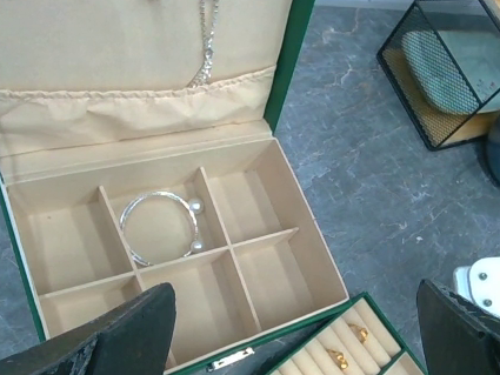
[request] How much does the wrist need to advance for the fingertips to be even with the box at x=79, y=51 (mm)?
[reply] 200mm
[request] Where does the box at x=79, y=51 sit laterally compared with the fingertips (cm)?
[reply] left: 14.1cm
